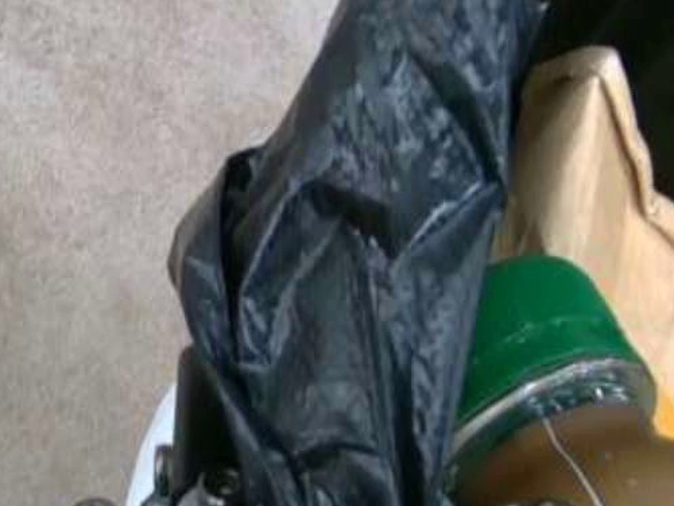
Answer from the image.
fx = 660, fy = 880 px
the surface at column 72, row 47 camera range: 61.9 centimetres
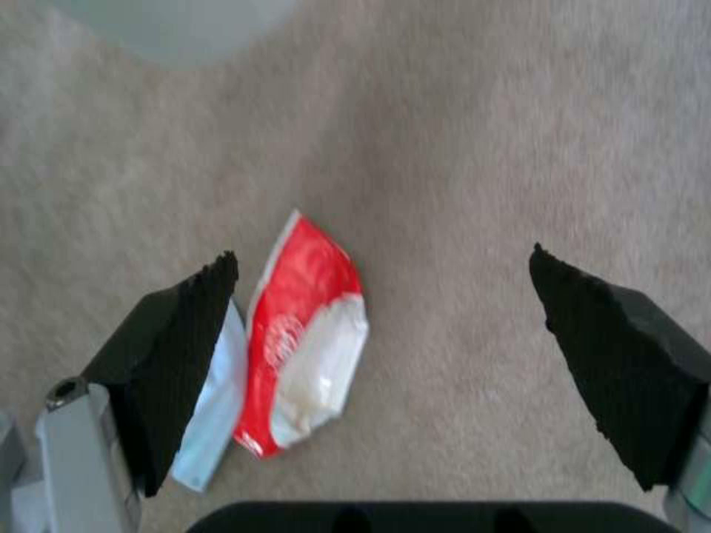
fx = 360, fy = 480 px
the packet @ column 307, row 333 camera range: 28.6 centimetres
